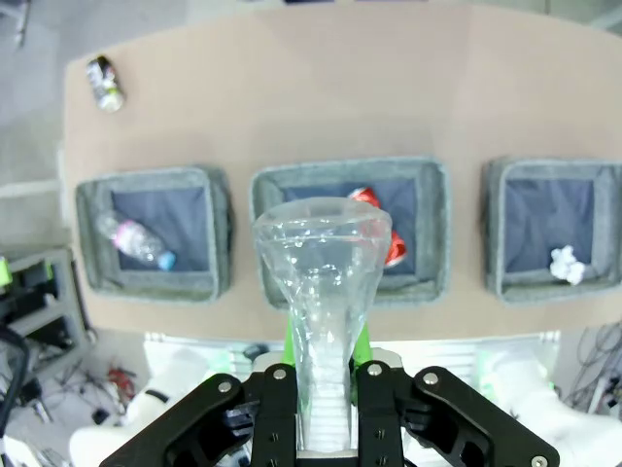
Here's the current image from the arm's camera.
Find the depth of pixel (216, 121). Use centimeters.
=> about 57.4 centimeters
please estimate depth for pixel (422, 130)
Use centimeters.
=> about 53.3 centimeters
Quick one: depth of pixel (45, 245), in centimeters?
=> about 171.7 centimeters
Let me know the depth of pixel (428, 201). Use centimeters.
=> about 54.3 centimeters
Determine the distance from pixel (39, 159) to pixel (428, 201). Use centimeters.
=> about 211.9 centimeters
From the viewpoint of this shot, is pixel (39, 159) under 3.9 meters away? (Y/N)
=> Y
